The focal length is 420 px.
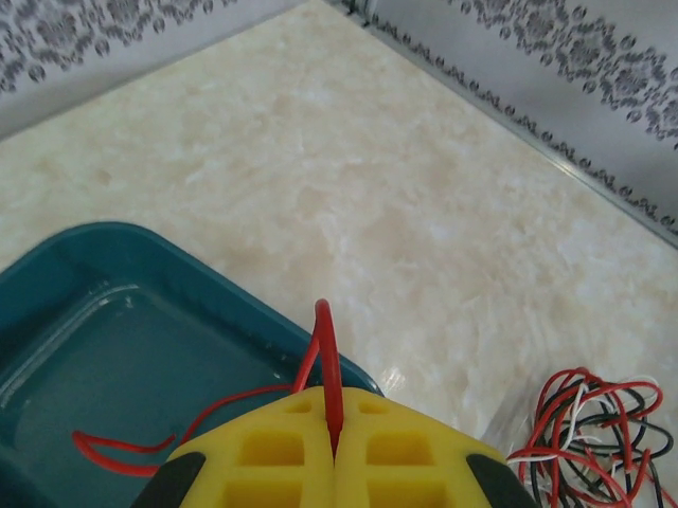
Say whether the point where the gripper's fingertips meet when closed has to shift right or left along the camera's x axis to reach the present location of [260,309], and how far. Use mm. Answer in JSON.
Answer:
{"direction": "left", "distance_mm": 44}

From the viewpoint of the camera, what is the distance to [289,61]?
1.533ft

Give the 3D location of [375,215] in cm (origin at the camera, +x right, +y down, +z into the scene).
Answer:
(4.0, -3.9, 38.5)

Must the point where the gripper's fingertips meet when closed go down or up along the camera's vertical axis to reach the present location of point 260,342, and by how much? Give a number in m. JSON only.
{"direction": "down", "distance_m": 0.024}

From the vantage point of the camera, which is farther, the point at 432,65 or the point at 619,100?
the point at 432,65

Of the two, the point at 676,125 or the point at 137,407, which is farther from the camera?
the point at 676,125

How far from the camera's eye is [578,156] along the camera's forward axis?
53.5 centimetres

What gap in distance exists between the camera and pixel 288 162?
39.7cm

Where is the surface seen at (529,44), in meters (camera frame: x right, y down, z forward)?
(0.237, -0.255, 0.495)

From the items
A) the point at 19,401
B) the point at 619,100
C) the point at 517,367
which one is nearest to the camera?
the point at 19,401

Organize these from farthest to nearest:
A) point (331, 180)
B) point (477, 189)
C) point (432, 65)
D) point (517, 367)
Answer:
point (432, 65), point (477, 189), point (331, 180), point (517, 367)

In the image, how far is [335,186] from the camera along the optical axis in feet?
1.288

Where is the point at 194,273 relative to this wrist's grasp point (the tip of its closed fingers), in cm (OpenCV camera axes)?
(-8.7, -2.4, 16.8)

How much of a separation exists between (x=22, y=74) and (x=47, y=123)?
0.045 m

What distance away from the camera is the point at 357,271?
353 millimetres

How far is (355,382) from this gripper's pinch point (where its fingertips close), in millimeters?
159

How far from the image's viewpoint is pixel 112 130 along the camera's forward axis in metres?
0.375

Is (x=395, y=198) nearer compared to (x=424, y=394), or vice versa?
(x=424, y=394)

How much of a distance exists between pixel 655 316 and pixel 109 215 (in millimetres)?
497

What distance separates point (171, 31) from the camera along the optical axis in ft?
1.342

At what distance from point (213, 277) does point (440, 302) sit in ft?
0.635

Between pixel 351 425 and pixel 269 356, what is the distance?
228 millimetres

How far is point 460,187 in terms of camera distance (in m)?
0.423

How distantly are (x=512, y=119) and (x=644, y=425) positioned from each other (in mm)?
404

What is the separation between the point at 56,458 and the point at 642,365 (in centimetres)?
45.2

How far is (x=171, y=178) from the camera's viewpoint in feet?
1.189

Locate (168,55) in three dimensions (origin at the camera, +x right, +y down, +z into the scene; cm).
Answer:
(-16.8, -20.8, 42.6)
